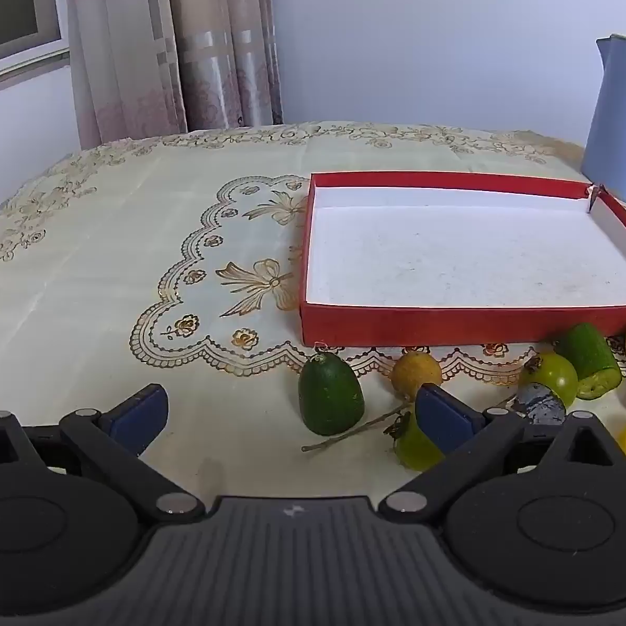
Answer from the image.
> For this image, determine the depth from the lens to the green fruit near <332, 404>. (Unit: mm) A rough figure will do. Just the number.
179
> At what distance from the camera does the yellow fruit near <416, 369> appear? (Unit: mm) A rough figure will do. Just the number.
192
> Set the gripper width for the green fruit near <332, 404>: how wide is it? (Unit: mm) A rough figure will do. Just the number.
30
